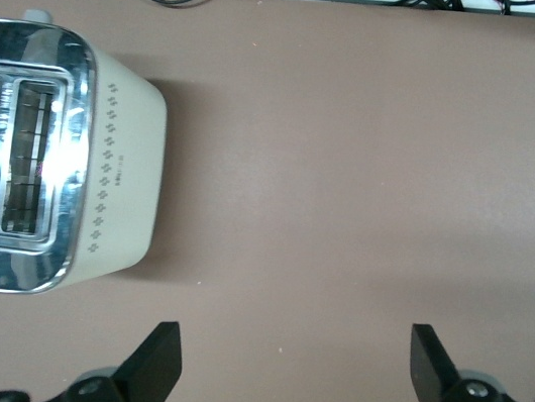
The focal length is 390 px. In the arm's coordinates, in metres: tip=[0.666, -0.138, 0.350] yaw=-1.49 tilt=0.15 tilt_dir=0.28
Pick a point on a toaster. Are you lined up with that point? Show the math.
Toaster: pixel (82, 123)
Where the gripper would land: (321, 263)
Gap right in the image ≈ -0.209 m
Gap up in the image ≈ 0.146 m
Image right, in the arm's axes = (cos(yaw), sin(yaw)) = (cos(-1.49), sin(-1.49)) = (0.081, -0.997)
Image up, in the arm's axes = (-sin(yaw), cos(yaw)) = (0.997, 0.081)
Move = gap right × image right + gap up × image up = -0.209 × (0.081, -0.997) + 0.146 × (0.997, 0.081) = (0.129, 0.220) m
New position = tip + move = (0.666, -0.138) + (0.129, 0.220) = (0.795, 0.082) m
Distance to move = √(0.129² + 0.220²) = 0.255 m
Lined up (within 0.02 m)? 0.255 ≥ 0.02, so no
